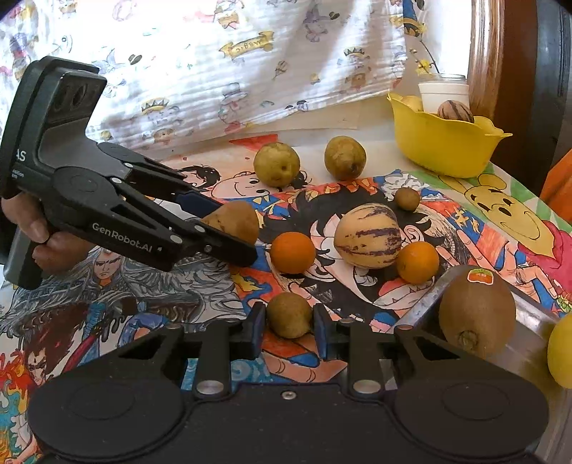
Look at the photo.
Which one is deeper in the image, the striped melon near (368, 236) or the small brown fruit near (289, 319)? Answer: The striped melon, by depth.
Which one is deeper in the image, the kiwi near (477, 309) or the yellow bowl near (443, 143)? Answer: The yellow bowl, by depth.
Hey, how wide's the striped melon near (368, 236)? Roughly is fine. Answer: Looks like 2 in.
